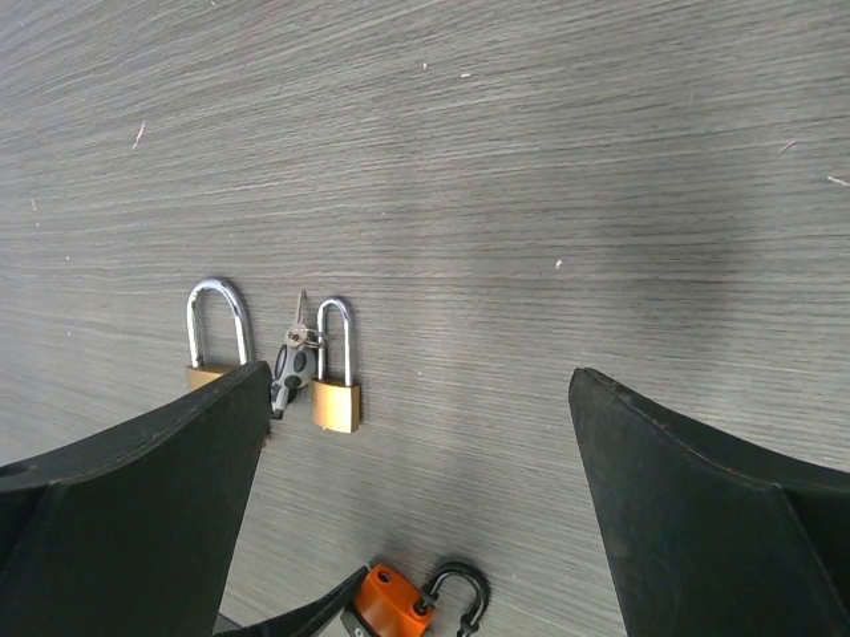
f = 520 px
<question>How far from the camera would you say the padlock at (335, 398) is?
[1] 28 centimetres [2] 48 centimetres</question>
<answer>1</answer>
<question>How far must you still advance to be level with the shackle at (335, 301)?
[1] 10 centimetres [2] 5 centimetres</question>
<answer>1</answer>
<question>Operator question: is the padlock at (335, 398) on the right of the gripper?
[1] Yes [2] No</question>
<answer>2</answer>
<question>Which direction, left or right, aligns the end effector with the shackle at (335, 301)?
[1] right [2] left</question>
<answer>2</answer>
